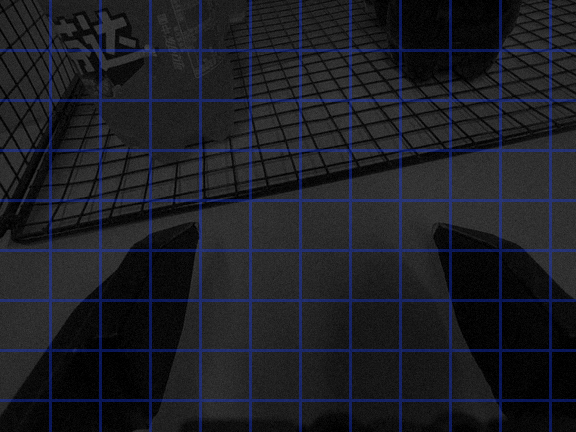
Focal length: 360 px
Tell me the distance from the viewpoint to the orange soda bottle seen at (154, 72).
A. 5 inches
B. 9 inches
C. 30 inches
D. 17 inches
A.
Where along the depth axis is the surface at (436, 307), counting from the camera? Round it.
4 inches
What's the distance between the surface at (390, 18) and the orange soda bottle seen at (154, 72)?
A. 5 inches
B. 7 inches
A.
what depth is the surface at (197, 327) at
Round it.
4 inches
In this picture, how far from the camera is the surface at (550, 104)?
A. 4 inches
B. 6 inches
B.
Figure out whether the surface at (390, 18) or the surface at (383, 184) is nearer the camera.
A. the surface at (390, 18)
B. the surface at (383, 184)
B.
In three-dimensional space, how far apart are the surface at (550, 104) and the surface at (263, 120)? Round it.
5 inches
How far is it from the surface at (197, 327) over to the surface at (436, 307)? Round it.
3 inches
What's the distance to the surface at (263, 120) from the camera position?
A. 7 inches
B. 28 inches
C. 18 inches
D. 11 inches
A.
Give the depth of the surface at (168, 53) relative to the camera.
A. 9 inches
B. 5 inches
B.
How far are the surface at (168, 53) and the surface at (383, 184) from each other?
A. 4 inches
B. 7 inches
A.
